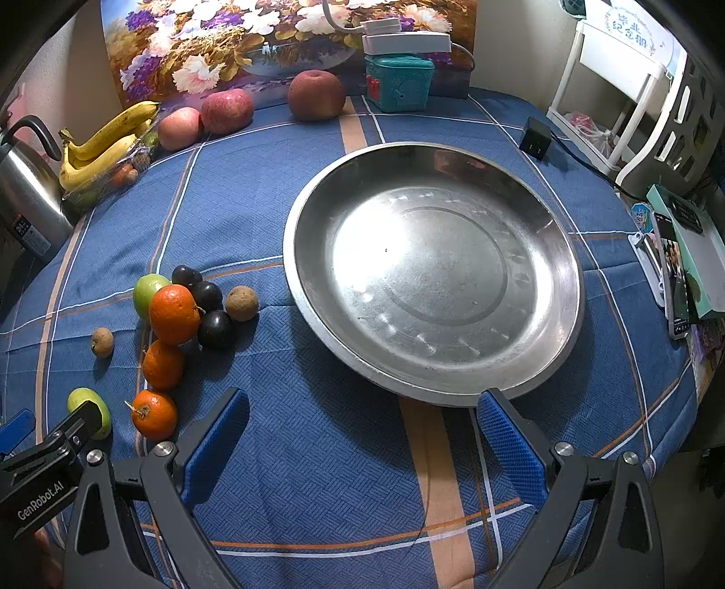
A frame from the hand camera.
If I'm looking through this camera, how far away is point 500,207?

About 0.231 m.

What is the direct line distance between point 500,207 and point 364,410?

0.219 m or so.

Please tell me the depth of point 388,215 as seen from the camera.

It's roughly 0.231 m from the lens.

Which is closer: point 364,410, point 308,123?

Point 364,410 is nearer.

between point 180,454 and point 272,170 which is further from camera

Point 272,170, I'd say.

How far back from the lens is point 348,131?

Somewhere near 0.286 m.

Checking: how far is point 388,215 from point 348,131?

roughly 0.151 m

